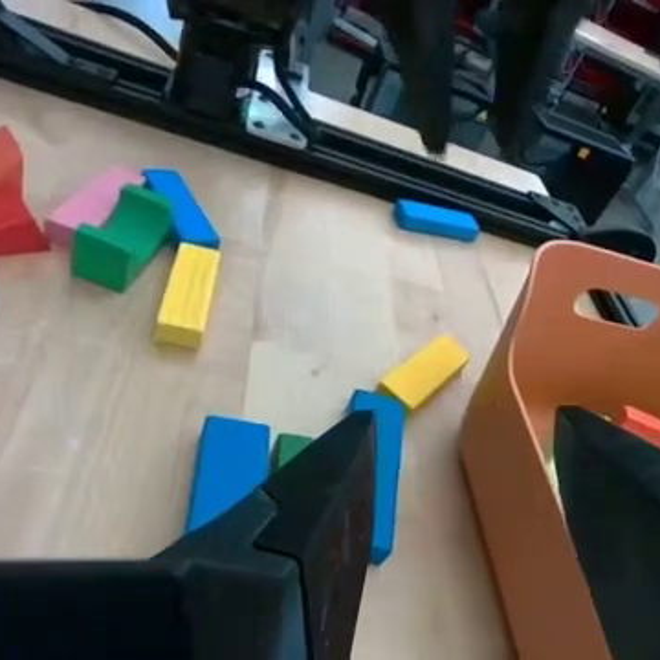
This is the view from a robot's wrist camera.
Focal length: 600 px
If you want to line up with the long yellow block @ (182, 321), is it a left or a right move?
Left.
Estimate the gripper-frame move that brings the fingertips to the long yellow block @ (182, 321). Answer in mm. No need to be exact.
123 millimeters to the left, then 44 millimeters down, then 187 millimeters forward.
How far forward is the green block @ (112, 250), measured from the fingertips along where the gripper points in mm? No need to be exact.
202 millimeters.
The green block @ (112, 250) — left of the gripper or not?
Yes.
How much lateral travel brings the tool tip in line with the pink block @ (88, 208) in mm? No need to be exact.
188 millimeters to the left.
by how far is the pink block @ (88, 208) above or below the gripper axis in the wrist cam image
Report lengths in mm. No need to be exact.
5 millimeters up.
